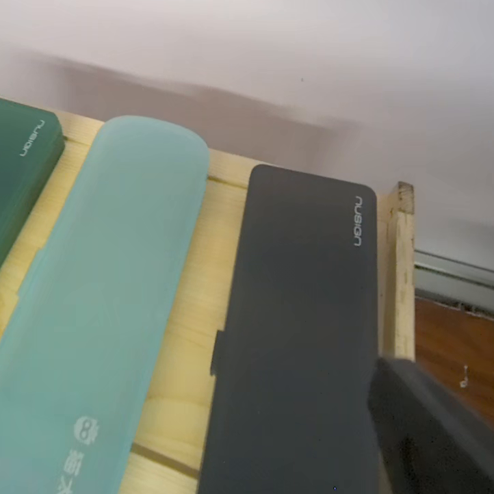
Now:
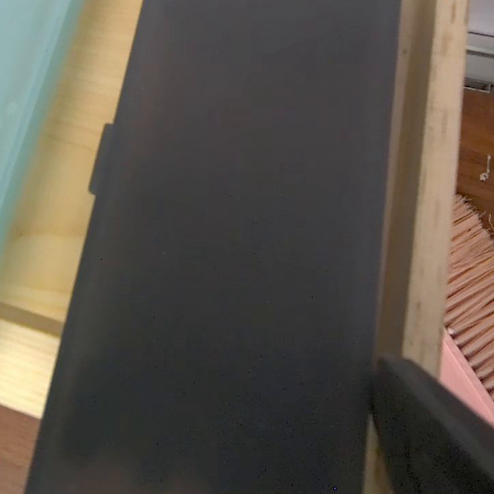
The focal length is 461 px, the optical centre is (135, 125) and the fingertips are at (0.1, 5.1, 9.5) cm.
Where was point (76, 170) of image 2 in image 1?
[186, 356]
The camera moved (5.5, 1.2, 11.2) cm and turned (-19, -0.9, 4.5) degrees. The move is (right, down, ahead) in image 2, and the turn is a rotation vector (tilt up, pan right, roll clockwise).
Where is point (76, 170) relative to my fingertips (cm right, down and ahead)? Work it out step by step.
In image 1: (186, 356)
Lens distortion: small
With the camera's turn undone = (186, 356) rotated by (19, 0.9, -4.5) degrees = (199, 183)
Disparity in x = 199 - 76 = 123 px
Pixels from centre = 199 - 135 = 64 px
Depth = (focal length * move right - pixels from centre * move ahead) / disparity = (461 * 5.5 - 64 * 11.2) / 123 = (2535.5 - 716.8) / 123 = 1818.7 / 123 = 14.8 cm
Right of the camera = (x - centre x) * depth / focal length = (76 - 135) * 14.8 / 461 = -1.9 cm
Down from the camera = (y - centre y) * depth / focal length = (170 - 125) * 14.8 / 461 = 1.4 cm
From the fingertips = (right, down, depth) - fingertips = (-1.9, 1.4, 14.8) - (0.1, 5.1, 9.5) = (-2.0, -3.7, 5.3) cm
Would closing now pinch that exact spot? no
